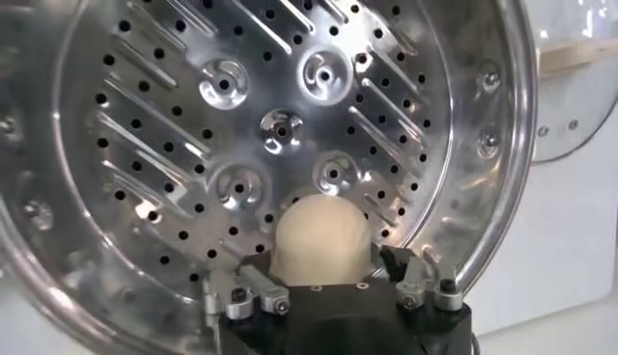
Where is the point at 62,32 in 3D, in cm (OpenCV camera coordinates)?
(-14.3, -8.7, 18.0)

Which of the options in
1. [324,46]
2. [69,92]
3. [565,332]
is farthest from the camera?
[565,332]

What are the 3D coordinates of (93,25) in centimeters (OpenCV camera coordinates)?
(-13.2, -9.5, 19.0)

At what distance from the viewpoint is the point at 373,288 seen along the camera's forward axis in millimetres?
159

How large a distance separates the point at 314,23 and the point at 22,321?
1.418ft

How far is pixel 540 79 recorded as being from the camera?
402mm

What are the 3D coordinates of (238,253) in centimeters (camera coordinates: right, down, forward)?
(-5.8, 5.5, 25.2)

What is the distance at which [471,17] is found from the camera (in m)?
0.204

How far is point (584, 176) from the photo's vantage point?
1.651ft

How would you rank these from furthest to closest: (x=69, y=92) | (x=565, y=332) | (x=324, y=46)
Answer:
(x=565, y=332)
(x=324, y=46)
(x=69, y=92)

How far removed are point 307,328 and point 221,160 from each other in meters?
0.135

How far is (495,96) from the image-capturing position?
8.48 inches

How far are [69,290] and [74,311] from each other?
11 millimetres

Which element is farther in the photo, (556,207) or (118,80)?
(556,207)

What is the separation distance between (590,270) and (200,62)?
27.33 inches

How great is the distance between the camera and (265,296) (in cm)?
14.4

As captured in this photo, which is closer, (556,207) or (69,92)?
(69,92)

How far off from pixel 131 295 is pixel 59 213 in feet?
0.216

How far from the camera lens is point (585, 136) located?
48.1 centimetres

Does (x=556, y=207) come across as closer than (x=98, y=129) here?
No

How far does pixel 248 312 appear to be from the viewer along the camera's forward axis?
14.0 centimetres

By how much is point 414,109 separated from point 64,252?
253 millimetres

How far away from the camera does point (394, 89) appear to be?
0.809 feet
